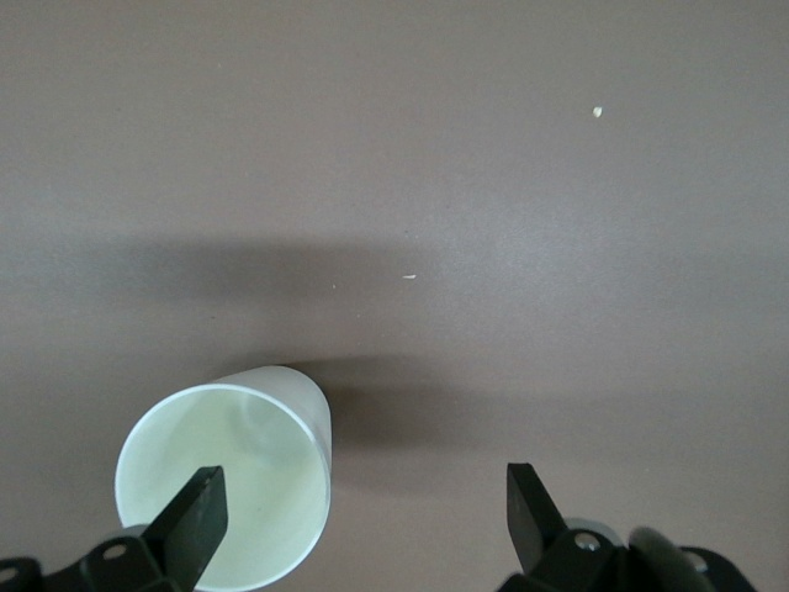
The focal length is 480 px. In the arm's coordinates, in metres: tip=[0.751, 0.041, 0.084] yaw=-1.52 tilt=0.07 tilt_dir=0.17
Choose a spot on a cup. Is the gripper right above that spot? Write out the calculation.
Cup: pixel (259, 422)
Going straight down, the gripper lands at: (376, 405)
Gap right in the image ≈ -0.061 m
Gap up in the image ≈ -0.008 m
Image right, in the arm's axes = (cos(yaw), sin(yaw)) = (cos(-1.52), sin(-1.52)) = (0.051, -0.999)
Image up, in the arm's axes = (-sin(yaw), cos(yaw)) = (0.999, 0.051)
Move = gap right × image right + gap up × image up = -0.061 × (0.051, -0.999) + (-0.008) × (0.999, 0.051) = (-0.011, 0.061) m
Target = tip + move = (0.751, 0.041) + (-0.011, 0.061) = (0.740, 0.102) m
Distance to move = √((-0.011)² + 0.061²) = 0.062 m
Lined up (within 0.02 m)? 0.062 ≥ 0.02, so no
